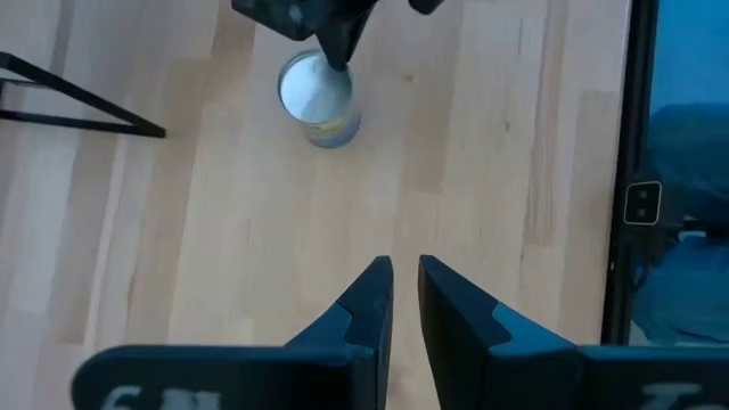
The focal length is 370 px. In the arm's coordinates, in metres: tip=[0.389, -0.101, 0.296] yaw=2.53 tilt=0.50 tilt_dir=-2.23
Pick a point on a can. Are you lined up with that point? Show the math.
Can: pixel (319, 97)
Going straight down, the gripper lands at: (371, 268)
Error right in the picture ≈ -0.048 m
Error up in the picture ≈ 0.146 m
Picture right, in the arm's axes = (cos(yaw), sin(yaw)) = (cos(2.53), sin(2.53)) = (-0.819, 0.574)
Picture up, in the arm's axes = (-sin(yaw), cos(yaw)) = (-0.574, -0.819)
Move = error right × picture right + error up × picture up = -0.048 × (-0.819, 0.574) + 0.146 × (-0.574, -0.819) = (-0.044, -0.147) m
Target = tip + move = (0.389, -0.101) + (-0.044, -0.147) = (0.345, -0.248) m
Length of the move = √((-0.044)² + (-0.147)²) = 0.153 m
Lined up (within 0.02 m)? 0.153 ≥ 0.02, so no
